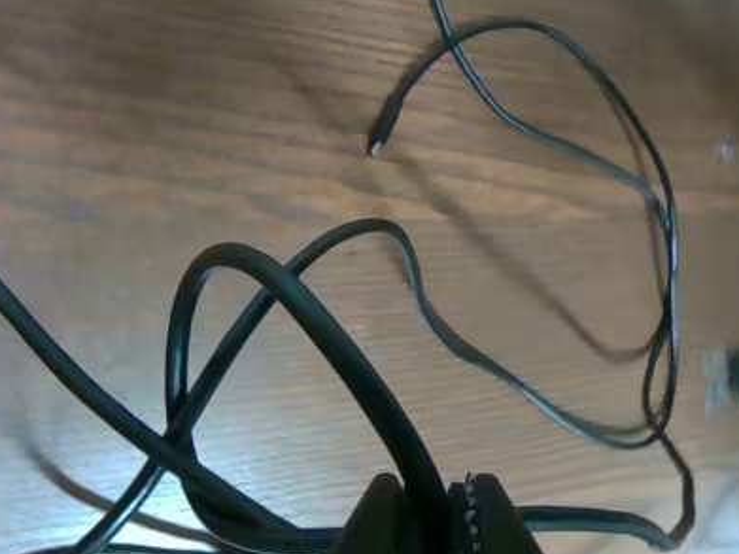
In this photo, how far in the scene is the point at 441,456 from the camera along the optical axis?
31.8 cm

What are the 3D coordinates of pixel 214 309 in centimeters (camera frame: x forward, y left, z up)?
(28.3, 6.8, -1.5)

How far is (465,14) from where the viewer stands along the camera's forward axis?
0.332m

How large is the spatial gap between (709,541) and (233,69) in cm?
40.9

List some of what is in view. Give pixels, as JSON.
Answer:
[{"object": "black cord", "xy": [671, 250]}]

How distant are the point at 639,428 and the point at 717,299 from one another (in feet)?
0.351

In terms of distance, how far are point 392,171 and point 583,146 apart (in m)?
0.125

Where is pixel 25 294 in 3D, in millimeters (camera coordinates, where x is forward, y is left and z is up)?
(259, 136, -7)

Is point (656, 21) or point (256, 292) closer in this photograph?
point (256, 292)

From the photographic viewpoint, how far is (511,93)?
340 millimetres

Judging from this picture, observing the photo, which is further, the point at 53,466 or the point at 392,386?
the point at 392,386

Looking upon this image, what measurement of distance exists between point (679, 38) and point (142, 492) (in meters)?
0.407

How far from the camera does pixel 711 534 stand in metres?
0.385

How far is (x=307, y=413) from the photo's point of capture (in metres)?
0.296

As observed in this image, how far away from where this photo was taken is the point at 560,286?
1.141ft

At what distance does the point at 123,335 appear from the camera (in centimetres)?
27.1

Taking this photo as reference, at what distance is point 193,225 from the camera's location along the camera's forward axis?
0.281 m

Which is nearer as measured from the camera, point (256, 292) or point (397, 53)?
point (256, 292)
